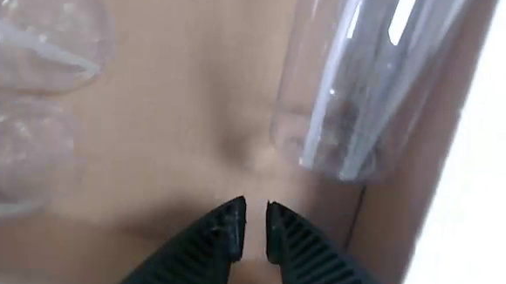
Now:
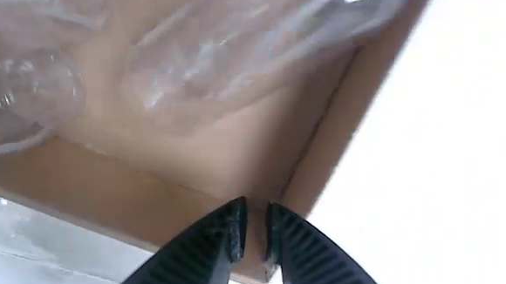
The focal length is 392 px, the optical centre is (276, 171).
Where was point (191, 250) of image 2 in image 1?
on the gripper
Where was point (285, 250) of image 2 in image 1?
on the gripper
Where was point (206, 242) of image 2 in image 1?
on the gripper
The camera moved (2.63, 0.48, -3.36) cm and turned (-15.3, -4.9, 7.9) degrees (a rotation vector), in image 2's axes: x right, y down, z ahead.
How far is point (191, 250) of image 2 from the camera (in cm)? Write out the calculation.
Same point in image 1: it moves with the camera, so can't triangulate
Estimated depth ≈ 11.0 cm
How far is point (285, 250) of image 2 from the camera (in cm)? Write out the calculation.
Same point in image 1: it moves with the camera, so can't triangulate
Estimated depth ≈ 11.6 cm
